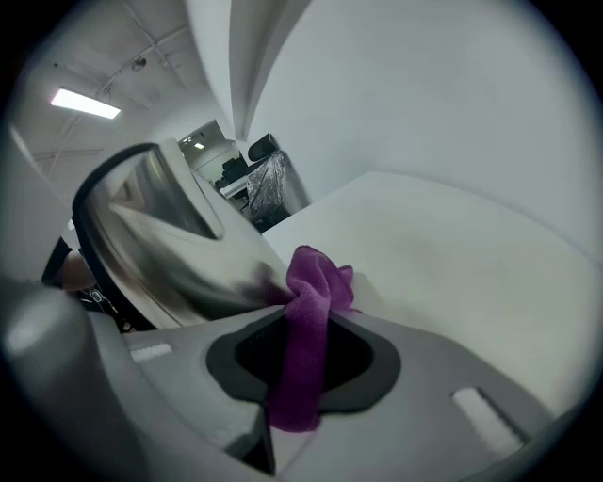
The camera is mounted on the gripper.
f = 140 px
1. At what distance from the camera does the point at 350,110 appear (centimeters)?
Approximately 30.2cm
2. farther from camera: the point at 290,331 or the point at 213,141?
The point at 213,141
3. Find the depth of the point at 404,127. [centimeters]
Approximately 21.7cm
